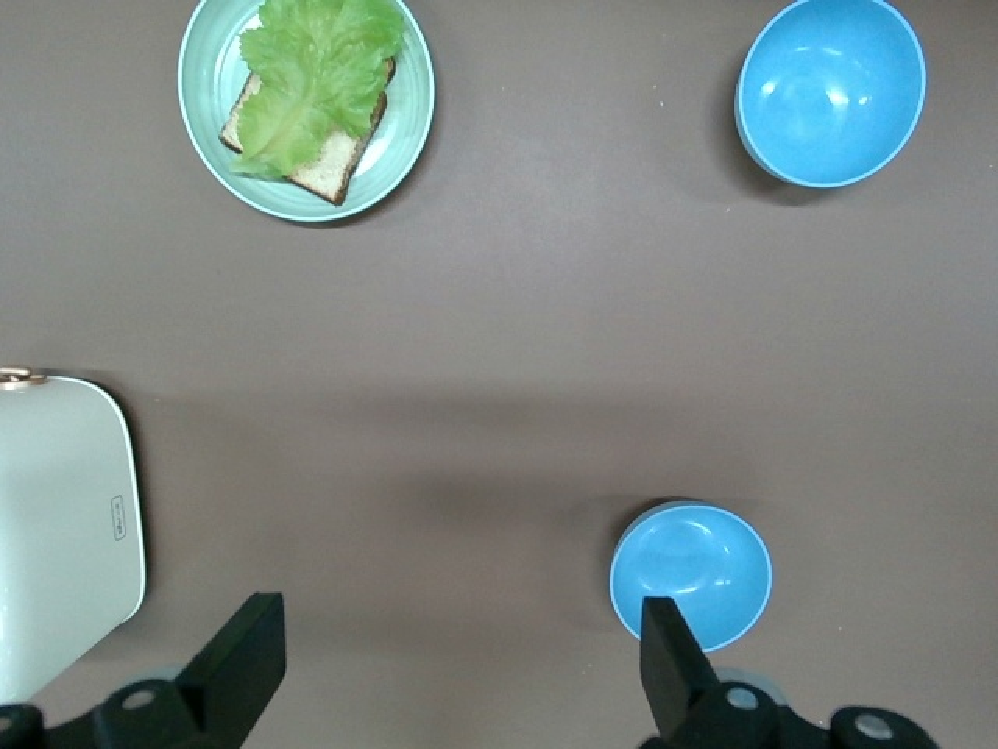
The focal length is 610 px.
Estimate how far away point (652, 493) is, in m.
0.54
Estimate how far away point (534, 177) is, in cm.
50.0
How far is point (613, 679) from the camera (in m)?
0.58
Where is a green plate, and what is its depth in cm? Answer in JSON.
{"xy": [212, 70], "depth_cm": 48.0}
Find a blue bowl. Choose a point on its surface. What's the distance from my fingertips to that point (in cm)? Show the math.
Where the fingertips would meet: at (465, 609), depth ≈ 16.4 cm
Blue bowl: at (691, 553), depth ≈ 54.3 cm
Forward = object depth − fingertip depth = 54.3 − 16.4 = 37.9 cm
Right of the fingertips ≈ 17.9 cm
Down from the fingertips ≈ 9.2 cm
Straight-line distance = √(forward² + right² + down²) = √(37.9² + 17.9² + 9.2²) = 42.9 cm
